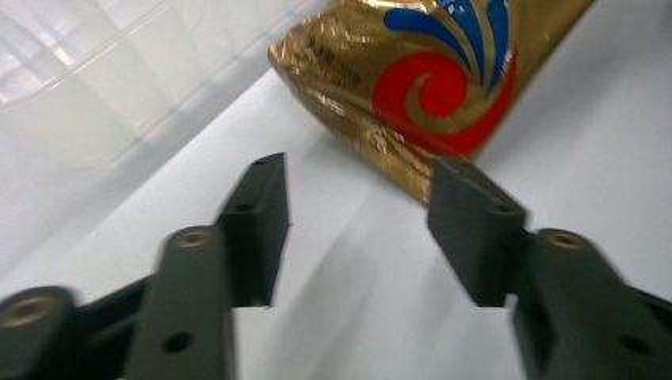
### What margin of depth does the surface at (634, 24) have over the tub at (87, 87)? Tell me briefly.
By about 5.2 centimetres.

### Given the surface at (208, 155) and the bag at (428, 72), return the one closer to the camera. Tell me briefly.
The bag at (428, 72) is closer to the camera.

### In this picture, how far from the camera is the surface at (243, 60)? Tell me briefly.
20.2 centimetres or so.

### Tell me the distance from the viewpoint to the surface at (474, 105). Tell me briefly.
It's 13.5 centimetres away.

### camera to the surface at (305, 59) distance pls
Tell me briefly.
About 13.5 centimetres.

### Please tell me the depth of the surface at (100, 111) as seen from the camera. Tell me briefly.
15.0 centimetres or so.

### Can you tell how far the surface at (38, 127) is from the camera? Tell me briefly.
About 13.7 centimetres from the camera.

